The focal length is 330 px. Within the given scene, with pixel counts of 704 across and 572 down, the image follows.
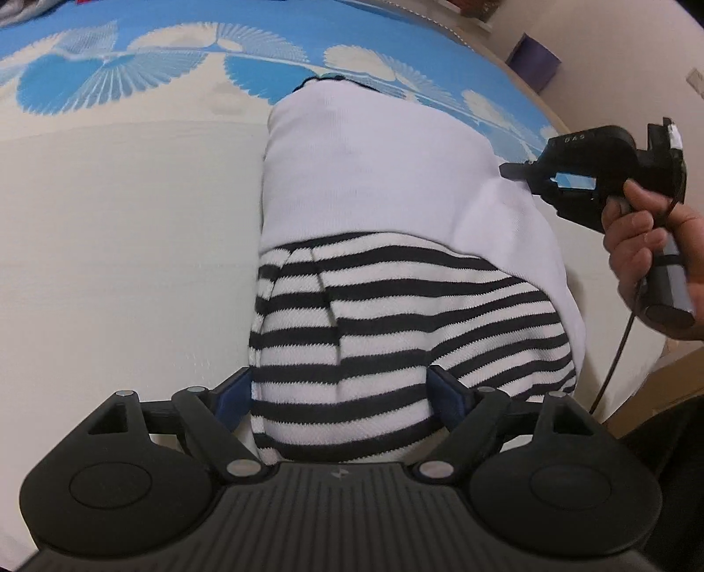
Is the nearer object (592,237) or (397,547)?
(397,547)

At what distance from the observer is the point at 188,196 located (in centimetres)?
20.1

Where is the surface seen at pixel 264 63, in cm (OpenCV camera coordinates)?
(-11.1, -31.6, 35.6)

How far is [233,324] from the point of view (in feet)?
0.56

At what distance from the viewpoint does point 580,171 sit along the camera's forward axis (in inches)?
8.16

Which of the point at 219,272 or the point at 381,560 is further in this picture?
the point at 219,272

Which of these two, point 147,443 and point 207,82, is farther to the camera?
point 207,82

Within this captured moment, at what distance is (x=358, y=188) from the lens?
0.580 ft

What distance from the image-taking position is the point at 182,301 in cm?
16.6

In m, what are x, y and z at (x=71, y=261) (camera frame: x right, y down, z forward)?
(-0.163, -0.020, 0.144)

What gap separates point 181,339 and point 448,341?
0.14m

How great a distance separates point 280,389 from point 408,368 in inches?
2.17

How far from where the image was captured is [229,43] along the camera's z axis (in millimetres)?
360

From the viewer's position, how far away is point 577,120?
984 mm

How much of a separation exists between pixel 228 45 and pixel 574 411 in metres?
0.54

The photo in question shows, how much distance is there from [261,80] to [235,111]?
10.0cm

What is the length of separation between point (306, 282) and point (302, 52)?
471 mm

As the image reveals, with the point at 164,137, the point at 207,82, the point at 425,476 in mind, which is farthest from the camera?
the point at 207,82

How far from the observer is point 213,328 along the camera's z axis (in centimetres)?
16.5

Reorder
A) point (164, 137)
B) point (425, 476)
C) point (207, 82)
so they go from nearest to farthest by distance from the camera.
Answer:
1. point (425, 476)
2. point (164, 137)
3. point (207, 82)

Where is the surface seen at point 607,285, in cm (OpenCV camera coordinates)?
(48.7, -1.7, 46.5)

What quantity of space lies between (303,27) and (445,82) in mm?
337

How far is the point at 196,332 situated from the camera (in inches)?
6.31
